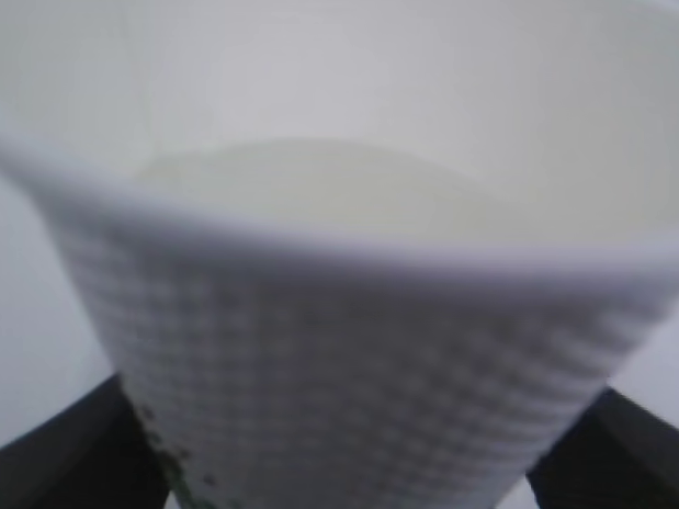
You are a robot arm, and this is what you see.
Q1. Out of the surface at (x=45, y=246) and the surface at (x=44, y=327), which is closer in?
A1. The surface at (x=44, y=327) is nearer.

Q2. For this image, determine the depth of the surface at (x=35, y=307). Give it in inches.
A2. Depth: 6.8 in.

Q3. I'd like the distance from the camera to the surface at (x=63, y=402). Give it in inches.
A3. About 5.8 in from the camera.

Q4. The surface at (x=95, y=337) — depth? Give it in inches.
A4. 6.5 in, roughly.

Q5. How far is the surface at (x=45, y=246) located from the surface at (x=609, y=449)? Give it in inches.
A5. Estimated: 7.4 in.

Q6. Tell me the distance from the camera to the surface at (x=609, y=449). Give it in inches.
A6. I'd say 3.1 in.

